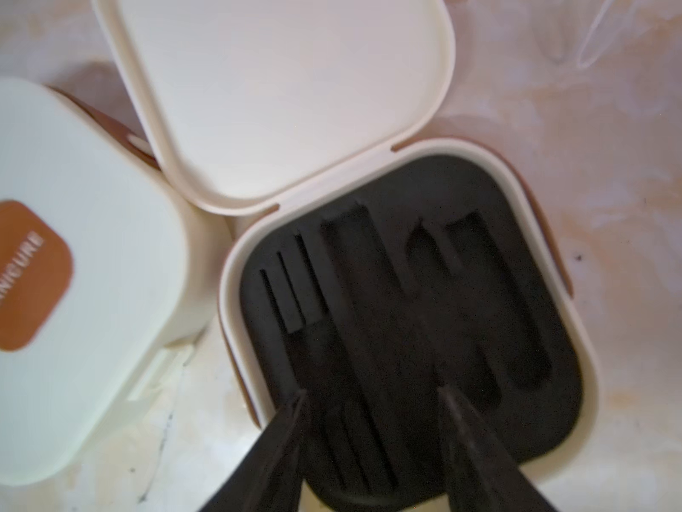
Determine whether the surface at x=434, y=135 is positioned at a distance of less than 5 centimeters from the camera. No
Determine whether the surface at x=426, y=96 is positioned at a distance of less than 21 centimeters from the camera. Yes
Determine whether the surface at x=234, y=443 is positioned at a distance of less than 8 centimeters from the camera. No
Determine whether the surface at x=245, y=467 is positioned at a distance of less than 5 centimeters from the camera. No
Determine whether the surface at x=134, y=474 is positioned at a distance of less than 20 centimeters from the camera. Yes
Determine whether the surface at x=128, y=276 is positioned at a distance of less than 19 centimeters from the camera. Yes
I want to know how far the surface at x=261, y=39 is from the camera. 11.5 centimeters
